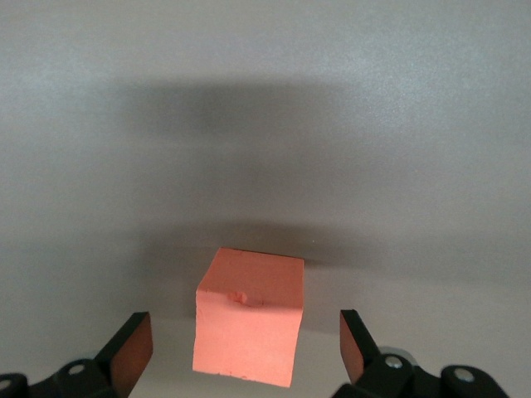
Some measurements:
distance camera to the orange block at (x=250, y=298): 18.6 cm
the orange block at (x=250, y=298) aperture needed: 6.0 cm
